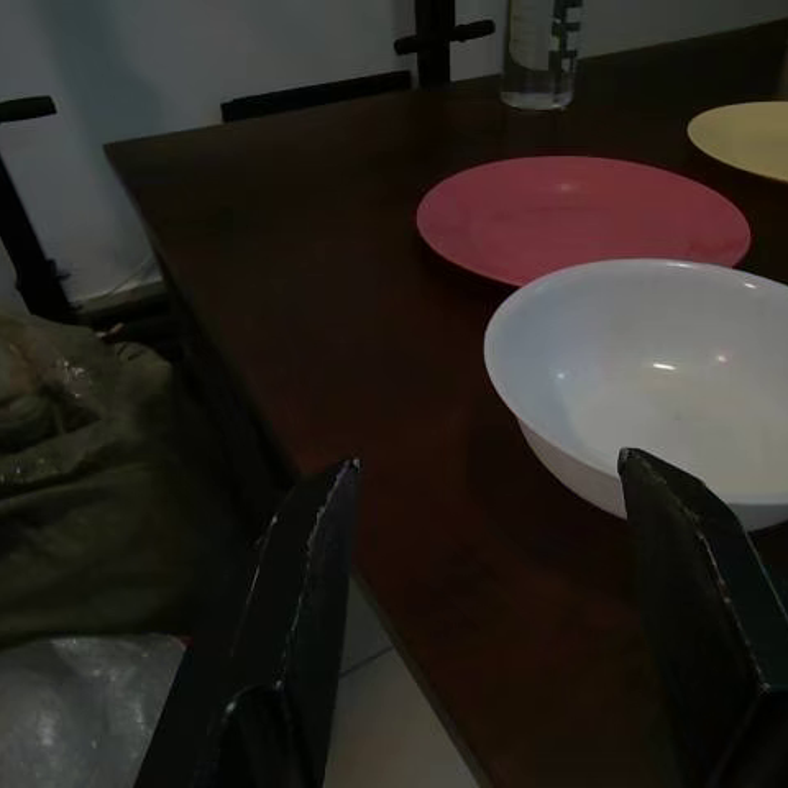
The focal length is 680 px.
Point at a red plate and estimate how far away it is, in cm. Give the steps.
Location: (516, 220)
Edge pixels: (419, 230), (732, 203)
Size in pixels = sqrt((732 - 419)^2 + (230 - 203)^2) = 314 px
Actual size ≈ 20.8 cm
Depth = focal length * actual size / size in pixels = 680 * 20.8 / 314 = 45.0 cm
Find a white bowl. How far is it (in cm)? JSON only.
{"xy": [713, 368], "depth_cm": 29.7}
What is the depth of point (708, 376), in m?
0.297
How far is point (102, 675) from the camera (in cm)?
68.2
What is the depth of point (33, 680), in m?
0.648
